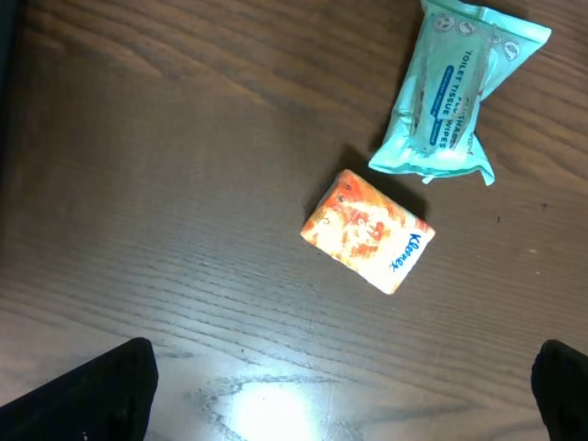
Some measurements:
Give me the in-plane correction for aiming the gripper at the teal wipes pack. (Unit: inches) Format: JSON Count right and up as positive.
Answer:
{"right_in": 3.2, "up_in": 2.5}
What is the projected distance from the fingertips to the small orange box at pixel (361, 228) along the approach direction in inches? Format: JSON
Answer:
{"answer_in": 6.2}
Operator check: the small orange box left or right of TCP? Format: JSON
Answer:
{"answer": "right"}
Would moving the gripper 3 inches in its pointing direction leave it still before the teal wipes pack? Format: JSON
Answer:
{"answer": true}
